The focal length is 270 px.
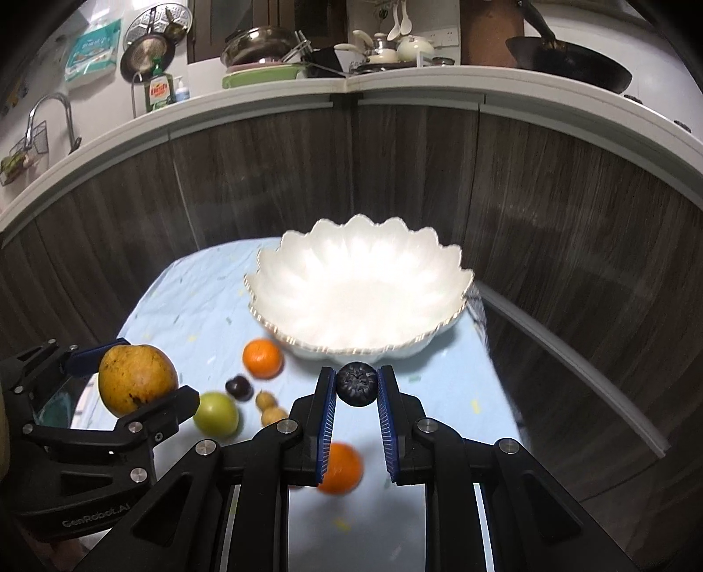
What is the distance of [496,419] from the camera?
226 mm

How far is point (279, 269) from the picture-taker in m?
0.38

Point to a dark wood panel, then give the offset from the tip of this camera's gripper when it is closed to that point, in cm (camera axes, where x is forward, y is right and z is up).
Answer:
(549, 198), offset (16.2, 27.6, 18.4)

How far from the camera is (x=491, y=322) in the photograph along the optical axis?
487mm

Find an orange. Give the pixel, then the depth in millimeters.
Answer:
(262, 359), 274 millimeters

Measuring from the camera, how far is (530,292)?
385mm

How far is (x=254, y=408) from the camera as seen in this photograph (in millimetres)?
257

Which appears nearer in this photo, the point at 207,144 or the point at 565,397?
the point at 565,397

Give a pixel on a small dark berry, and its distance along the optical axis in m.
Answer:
(357, 384), 0.109 m

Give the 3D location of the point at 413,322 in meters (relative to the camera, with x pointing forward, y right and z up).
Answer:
(0.332, 0.072, -0.024)

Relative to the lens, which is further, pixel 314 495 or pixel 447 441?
pixel 314 495

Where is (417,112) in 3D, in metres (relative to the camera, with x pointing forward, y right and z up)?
(0.416, 0.120, 0.363)

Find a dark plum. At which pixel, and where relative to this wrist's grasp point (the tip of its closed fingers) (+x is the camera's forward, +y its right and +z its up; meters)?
(238, 387), offset (0.126, -0.123, -0.052)

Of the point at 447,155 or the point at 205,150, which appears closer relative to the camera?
the point at 447,155

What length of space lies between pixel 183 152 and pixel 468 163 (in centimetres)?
56.2

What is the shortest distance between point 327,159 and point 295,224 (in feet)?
0.63

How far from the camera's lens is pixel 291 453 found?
67 mm

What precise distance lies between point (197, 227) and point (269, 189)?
7.71 inches

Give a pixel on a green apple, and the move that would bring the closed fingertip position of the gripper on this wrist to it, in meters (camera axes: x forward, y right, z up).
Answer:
[216, 414], offset (0.081, -0.128, -0.066)

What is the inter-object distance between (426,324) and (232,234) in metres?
0.52

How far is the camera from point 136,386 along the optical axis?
0.317 ft

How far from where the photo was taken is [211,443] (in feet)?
0.21

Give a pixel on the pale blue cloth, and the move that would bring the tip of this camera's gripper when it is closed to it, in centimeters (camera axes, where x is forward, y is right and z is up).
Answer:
(198, 299), offset (26.5, -26.0, 4.1)
